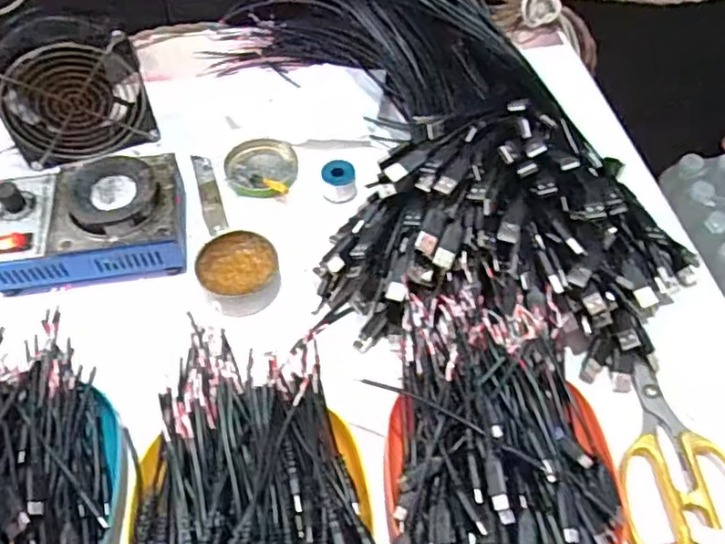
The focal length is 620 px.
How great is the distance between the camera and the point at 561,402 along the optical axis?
1.281 feet

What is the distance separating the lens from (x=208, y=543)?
1.070 feet

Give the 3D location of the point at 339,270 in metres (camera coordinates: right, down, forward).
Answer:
(-0.017, -0.001, 0.469)

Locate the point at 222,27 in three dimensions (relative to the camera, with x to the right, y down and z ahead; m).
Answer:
(-0.156, -0.271, 0.683)

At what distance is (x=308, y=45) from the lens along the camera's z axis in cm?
65.1

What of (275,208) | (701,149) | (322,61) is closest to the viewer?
(275,208)

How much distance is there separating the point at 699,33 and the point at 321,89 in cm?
58.0

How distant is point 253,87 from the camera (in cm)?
61.1

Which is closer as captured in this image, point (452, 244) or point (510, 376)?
point (510, 376)

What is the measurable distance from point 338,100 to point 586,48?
30.1 cm

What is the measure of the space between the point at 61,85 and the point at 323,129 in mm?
224

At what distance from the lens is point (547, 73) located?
0.66 metres

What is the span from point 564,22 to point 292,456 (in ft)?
1.83

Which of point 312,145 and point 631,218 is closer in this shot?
point 631,218

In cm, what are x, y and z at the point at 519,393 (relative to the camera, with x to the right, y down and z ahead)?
(9.4, 7.3, 37.0)

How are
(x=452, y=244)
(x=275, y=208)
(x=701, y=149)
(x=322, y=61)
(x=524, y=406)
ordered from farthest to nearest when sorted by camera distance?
(x=701, y=149) > (x=322, y=61) > (x=275, y=208) > (x=452, y=244) > (x=524, y=406)

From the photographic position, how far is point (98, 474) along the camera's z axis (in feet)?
1.25

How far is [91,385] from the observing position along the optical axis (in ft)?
1.33

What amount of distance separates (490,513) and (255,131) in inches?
15.70

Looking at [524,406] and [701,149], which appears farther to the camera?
[701,149]

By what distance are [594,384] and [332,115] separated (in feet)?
1.08

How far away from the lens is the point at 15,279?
45.8cm

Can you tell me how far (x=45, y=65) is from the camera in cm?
49.5
